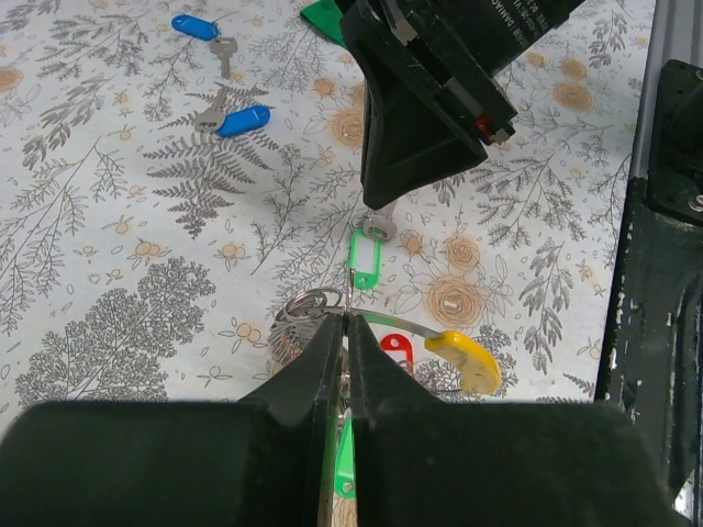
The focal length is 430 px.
Can I get the width of the green tag located at (x=365, y=251)? Measure in millimetres. around 22 mm
ok so the blue-tagged key located at (x=203, y=30) and the red tag located at (x=397, y=345), which one is further away from the camera in this shot the blue-tagged key
which one closer to camera, the yellow tag located at (x=462, y=351) or the green tag located at (x=365, y=251)? the yellow tag
